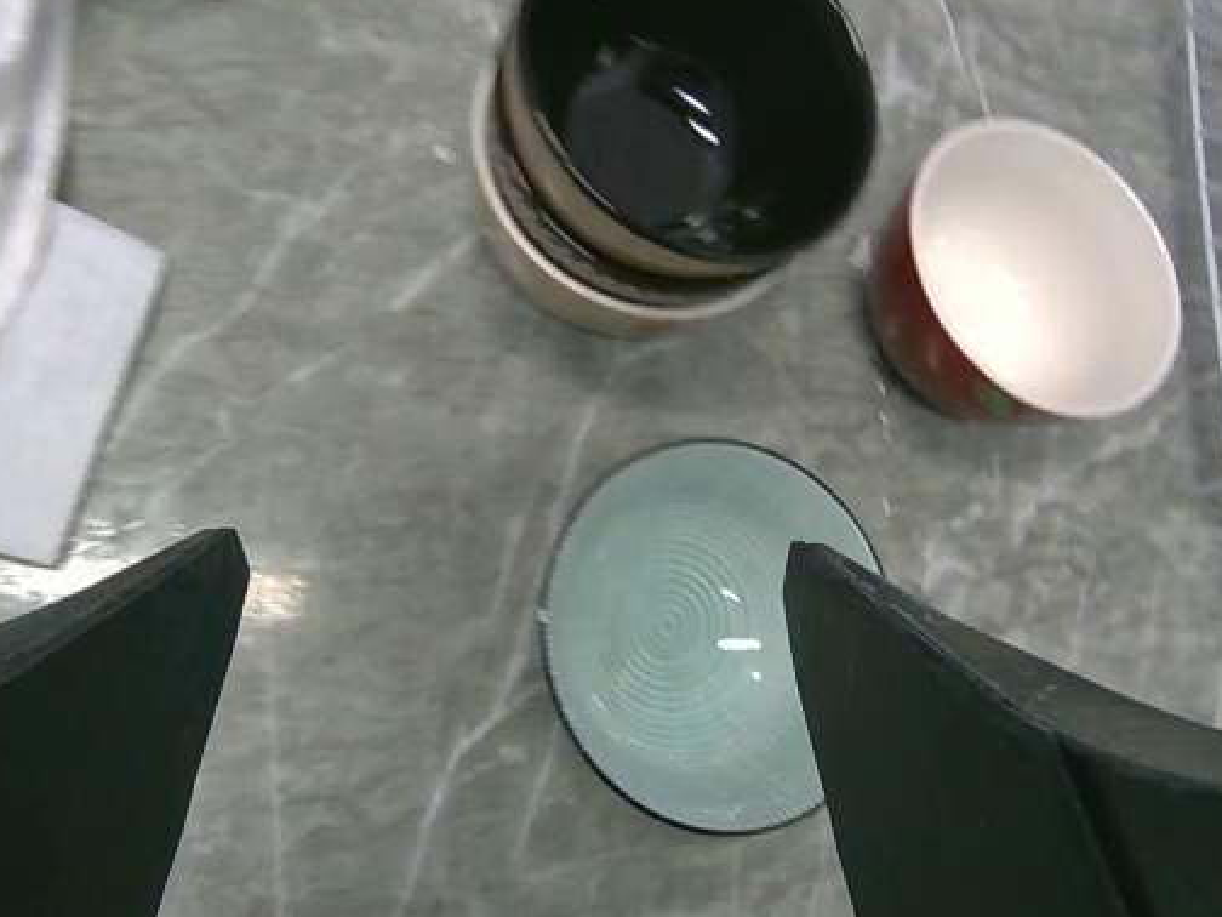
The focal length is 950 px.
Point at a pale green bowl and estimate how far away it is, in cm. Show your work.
Pixel: (709, 634)
Opposite edges: (654, 813), (743, 445)
Span in pixels = sqrt((743 - 654)^2 + (813 - 445)^2) = 379 px
Actual span: about 11.0 cm
Distance = focal length * actual span / span in pixels = 950 * 11.0 / 379 = 27.6 cm
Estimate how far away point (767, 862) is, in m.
0.317
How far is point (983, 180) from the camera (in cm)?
36.7
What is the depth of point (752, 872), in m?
0.315
